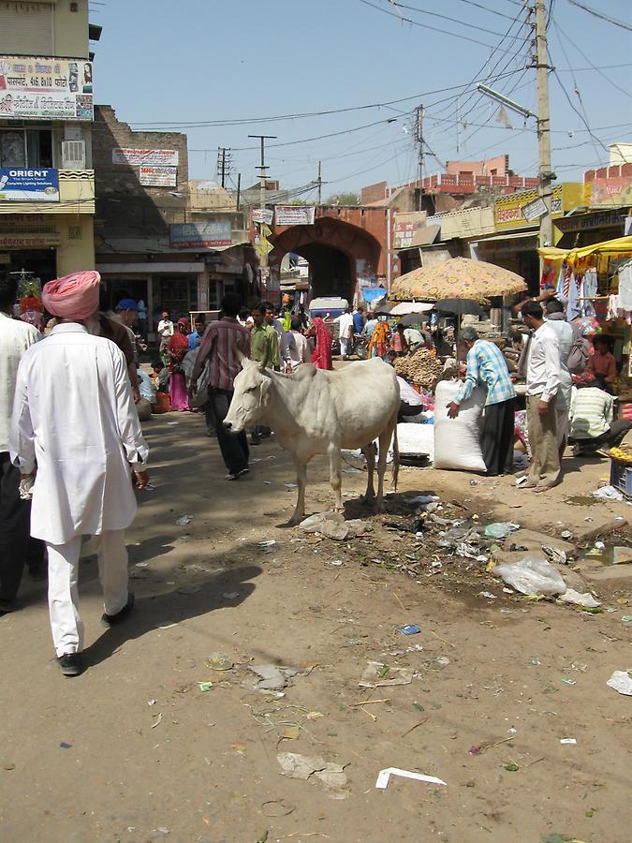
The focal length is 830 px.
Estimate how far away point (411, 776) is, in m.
3.279
